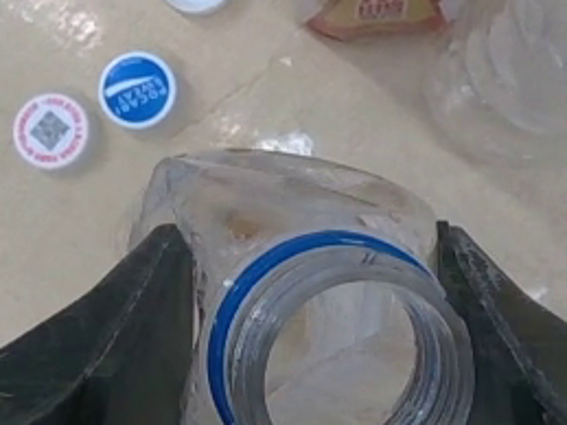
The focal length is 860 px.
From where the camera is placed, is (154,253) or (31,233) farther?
(31,233)

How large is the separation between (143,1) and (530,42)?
0.189 m

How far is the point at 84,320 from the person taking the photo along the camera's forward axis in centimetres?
10.3

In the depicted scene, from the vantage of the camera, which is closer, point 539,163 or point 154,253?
point 154,253

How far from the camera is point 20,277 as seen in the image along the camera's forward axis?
1.088 ft

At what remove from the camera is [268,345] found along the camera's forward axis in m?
0.116

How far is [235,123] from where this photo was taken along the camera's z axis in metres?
0.330

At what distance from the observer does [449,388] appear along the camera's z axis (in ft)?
0.379

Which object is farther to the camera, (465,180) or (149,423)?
(465,180)

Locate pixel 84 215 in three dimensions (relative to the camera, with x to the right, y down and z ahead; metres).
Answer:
(-0.075, 0.001, 0.331)

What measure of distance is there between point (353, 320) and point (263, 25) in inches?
8.96

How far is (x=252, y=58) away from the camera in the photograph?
330 mm

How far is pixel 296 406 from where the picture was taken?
0.121 metres

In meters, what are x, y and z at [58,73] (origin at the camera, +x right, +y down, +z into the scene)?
(-0.087, -0.054, 0.332)

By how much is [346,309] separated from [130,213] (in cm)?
22.0

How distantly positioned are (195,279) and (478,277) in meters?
0.049

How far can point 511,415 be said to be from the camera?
8.6 cm

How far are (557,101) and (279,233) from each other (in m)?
0.095

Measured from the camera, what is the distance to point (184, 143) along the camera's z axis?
330 millimetres

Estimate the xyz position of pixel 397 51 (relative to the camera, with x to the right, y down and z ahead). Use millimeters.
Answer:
(44, -62, 328)

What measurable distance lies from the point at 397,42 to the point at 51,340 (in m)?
0.254
